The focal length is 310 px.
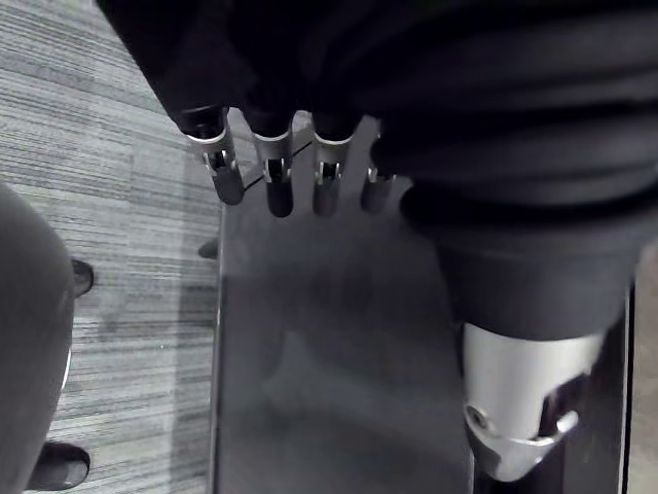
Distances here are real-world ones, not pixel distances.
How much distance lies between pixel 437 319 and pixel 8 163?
620 millimetres

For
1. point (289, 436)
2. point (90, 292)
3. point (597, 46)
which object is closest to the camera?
point (597, 46)

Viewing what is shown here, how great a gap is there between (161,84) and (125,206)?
0.53 m

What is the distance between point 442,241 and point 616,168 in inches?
1.17

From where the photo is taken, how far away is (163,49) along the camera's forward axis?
64 mm

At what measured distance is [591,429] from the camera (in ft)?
0.33

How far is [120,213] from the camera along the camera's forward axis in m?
0.51

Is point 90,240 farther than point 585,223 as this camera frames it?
Yes

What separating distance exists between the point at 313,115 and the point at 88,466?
0.65 m

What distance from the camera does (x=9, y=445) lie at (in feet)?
0.47

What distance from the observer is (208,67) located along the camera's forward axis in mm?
66

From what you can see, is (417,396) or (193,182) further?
(193,182)

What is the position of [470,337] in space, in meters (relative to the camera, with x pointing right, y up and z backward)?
(0.031, -0.019, -0.073)

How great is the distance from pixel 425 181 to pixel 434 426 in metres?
0.15

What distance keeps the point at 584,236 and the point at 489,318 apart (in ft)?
0.08

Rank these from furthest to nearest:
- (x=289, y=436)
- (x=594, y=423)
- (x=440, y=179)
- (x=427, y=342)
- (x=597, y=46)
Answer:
(x=289, y=436) → (x=427, y=342) → (x=594, y=423) → (x=440, y=179) → (x=597, y=46)

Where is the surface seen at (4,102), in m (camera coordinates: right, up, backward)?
(-0.484, 0.224, -0.444)

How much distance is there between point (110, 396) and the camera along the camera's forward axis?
1.646 ft

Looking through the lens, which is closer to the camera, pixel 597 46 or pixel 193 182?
pixel 597 46

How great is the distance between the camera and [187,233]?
1.846 feet

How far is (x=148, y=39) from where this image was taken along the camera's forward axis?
0.201ft

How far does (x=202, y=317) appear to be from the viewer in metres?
0.57

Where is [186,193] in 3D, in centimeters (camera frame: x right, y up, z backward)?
(-27.2, 11.3, -56.5)
